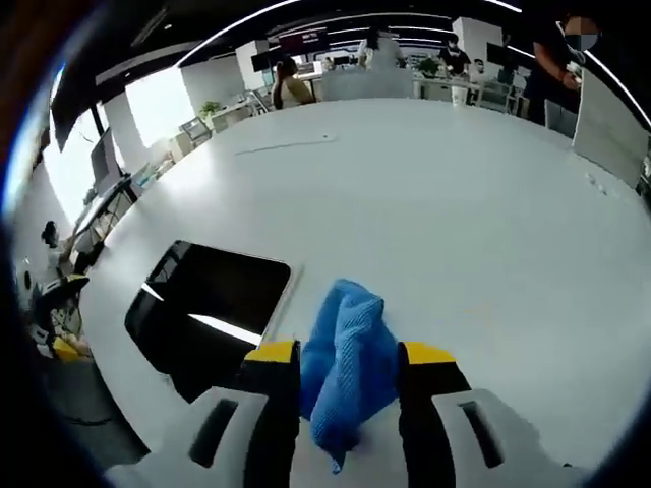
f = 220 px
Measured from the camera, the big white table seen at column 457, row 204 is 23.2cm away.
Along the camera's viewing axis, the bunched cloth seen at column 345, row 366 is 10.4cm out.
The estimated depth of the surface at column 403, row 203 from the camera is 24.4cm.
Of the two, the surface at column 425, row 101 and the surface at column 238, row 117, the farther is the surface at column 238, row 117.
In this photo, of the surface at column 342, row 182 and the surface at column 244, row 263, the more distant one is the surface at column 342, row 182.
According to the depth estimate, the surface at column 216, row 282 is 19.5cm from the camera.
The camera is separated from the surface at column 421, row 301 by 15.9cm.
